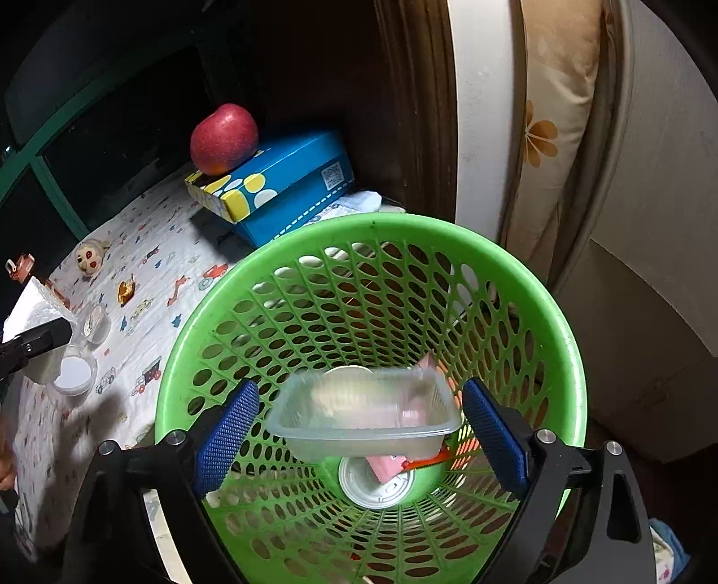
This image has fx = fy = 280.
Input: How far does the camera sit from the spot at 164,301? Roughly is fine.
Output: Looks like 30 cm.
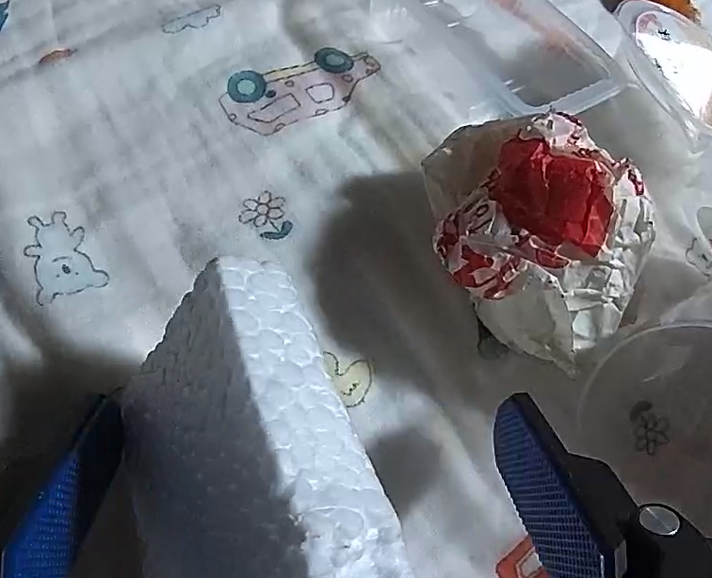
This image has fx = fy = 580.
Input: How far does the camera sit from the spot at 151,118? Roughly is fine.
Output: Looks like 16 cm.
